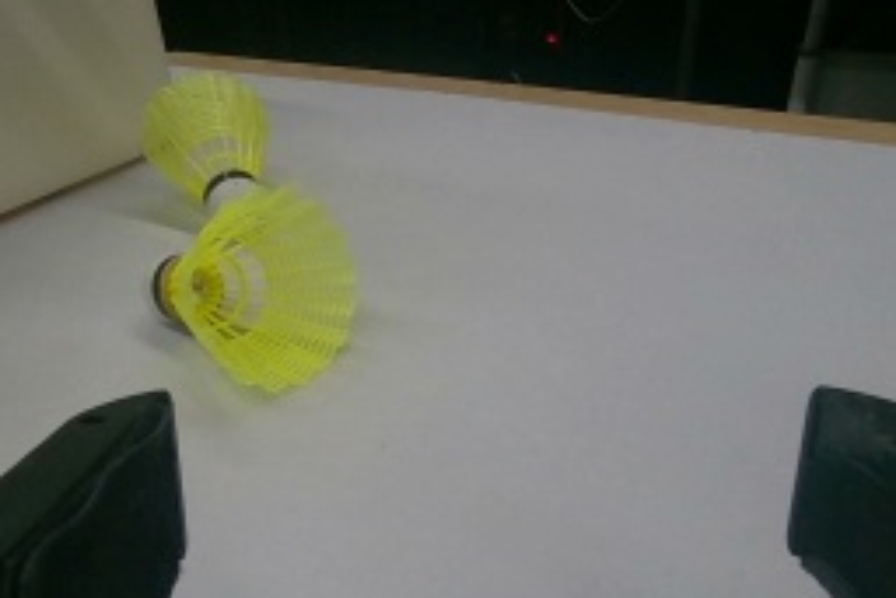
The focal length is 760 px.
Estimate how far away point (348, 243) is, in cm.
34.3
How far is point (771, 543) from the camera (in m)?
0.19
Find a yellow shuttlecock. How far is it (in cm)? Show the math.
Location: (257, 288)
Opposite edges: (209, 224), (334, 356)
Apparent size = sqrt((334 - 209)^2 + (356 - 224)^2) = 182 px
Physical size: about 6.0 cm
Depth = focal length * physical size / apparent size = 760 * 6.0 / 182 = 25.1 cm
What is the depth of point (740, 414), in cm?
22.8
